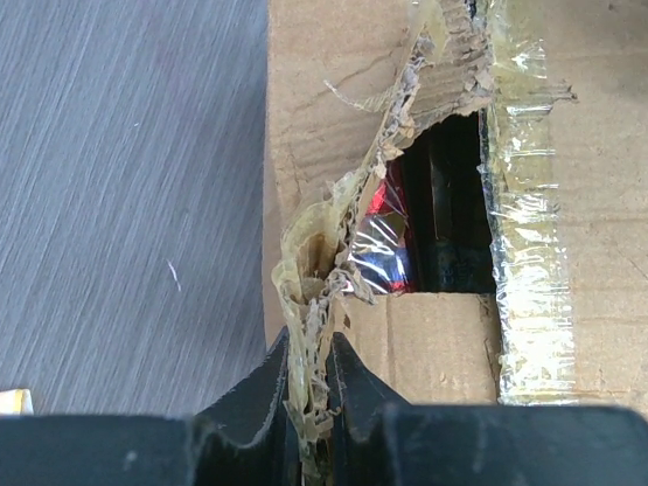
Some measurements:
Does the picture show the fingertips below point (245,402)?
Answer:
no
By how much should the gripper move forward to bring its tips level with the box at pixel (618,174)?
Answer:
5 cm
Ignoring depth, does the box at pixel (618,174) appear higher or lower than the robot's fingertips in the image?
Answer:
higher
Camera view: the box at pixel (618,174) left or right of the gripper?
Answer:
right
